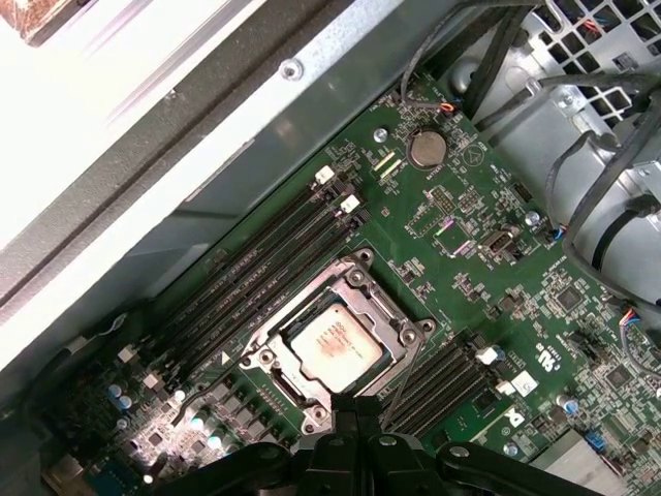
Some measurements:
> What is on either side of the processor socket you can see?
There is a bank of dark memory slots on each side of the socket.
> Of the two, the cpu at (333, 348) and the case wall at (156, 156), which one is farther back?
the cpu
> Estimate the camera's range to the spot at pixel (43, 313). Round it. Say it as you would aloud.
nine centimetres
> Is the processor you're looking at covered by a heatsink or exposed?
The processor is exposed, with no heatsink on top of it.
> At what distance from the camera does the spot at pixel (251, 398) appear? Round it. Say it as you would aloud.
twenty-five centimetres
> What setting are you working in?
I'm working inside an open metal computer case.
